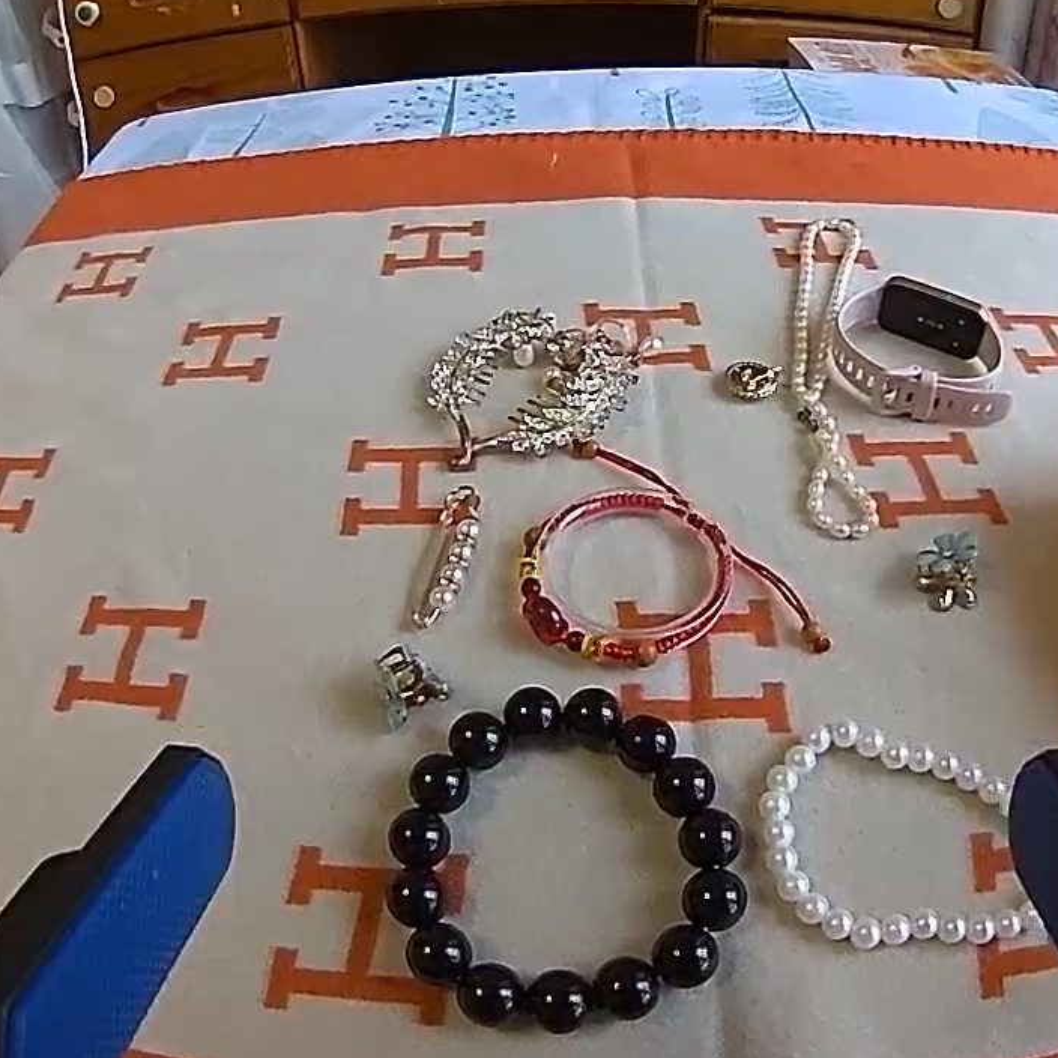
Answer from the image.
will need to grip the silver brooch at <586, 374>, how wide is it
Measure in mm.
Answer:
79
Checking: how far is the orange-and-beige H-pattern blanket at <152, 516> from the silver brooch at <586, 374> in mm?
Answer:
165
Where along the depth axis is the silver brooch at <586, 374>, counting from the camera in mm?
Answer:
336
Can you tell how far the orange-and-beige H-pattern blanket at <152, 516> is from the camera in mm?
Answer:
295
